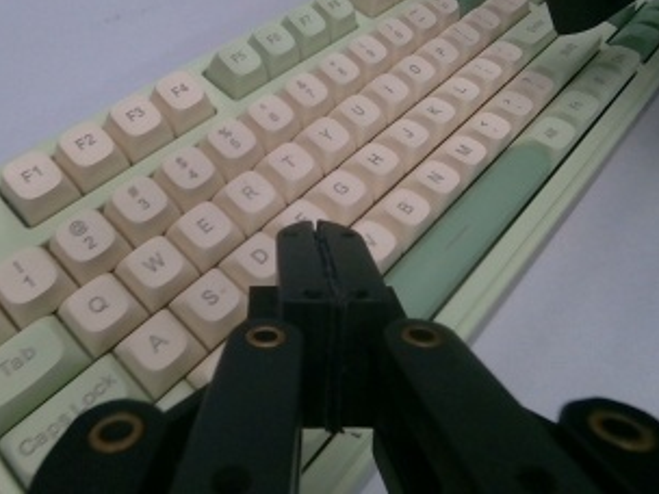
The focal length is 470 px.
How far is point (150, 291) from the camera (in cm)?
13.0
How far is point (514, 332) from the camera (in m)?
0.162
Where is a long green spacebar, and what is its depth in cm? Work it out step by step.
Position in the image: (432, 269)
Edge pixels: (452, 208), (491, 245)
Apparent size = √((491 − 452)² + (245 − 208)²) = 54 px
Physical size ≈ 1.7 cm
Depth = focal length × physical size ÷ apparent size = 470 × 1.7 ÷ 54 = 14.8 cm
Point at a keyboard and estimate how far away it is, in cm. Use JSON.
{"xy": [404, 115], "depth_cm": 18.0}
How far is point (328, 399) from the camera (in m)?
0.079
